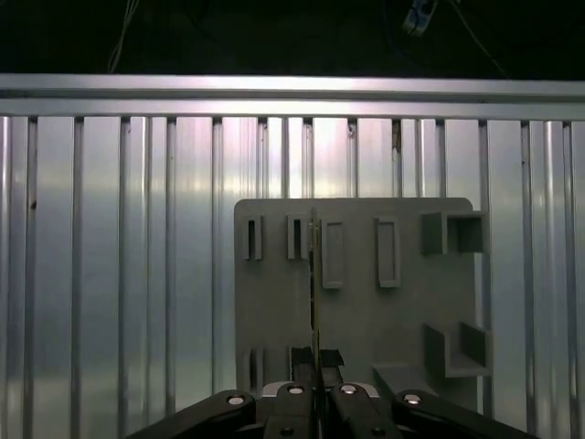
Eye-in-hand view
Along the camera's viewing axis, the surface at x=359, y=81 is 13 in out.
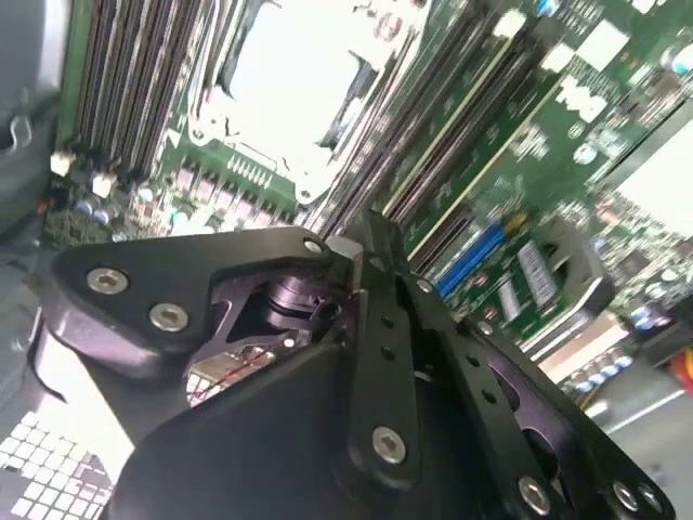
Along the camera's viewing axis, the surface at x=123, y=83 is 7 in out.
